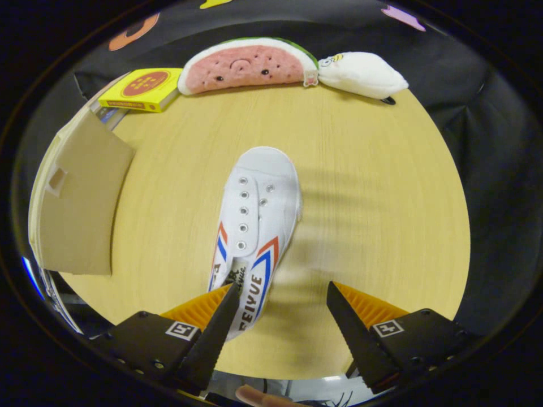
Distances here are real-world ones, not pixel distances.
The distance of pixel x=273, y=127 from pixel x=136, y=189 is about twenty-five centimetres.
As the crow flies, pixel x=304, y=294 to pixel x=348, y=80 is forty centimetres.
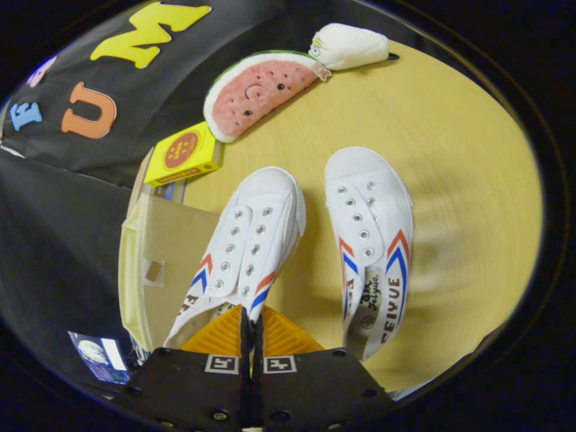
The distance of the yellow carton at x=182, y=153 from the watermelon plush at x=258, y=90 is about twenty-seven centimetres.
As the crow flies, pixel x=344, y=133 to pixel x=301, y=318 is twenty-nine centimetres.
